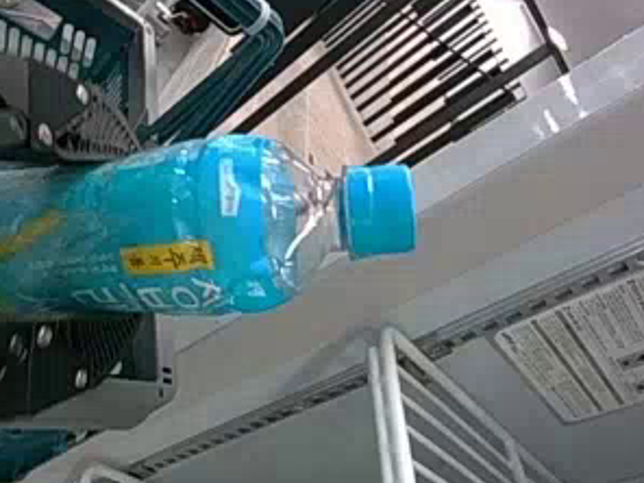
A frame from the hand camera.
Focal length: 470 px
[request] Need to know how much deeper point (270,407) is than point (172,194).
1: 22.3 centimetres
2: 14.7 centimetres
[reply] 1
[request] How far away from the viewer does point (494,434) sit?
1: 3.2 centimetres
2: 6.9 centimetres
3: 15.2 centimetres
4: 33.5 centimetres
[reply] 4
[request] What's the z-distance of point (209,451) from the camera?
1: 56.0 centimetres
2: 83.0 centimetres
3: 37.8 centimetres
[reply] 3
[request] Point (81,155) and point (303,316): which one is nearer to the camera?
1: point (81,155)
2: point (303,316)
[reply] 1
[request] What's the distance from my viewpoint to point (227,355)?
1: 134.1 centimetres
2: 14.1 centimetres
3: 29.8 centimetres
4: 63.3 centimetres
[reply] 3
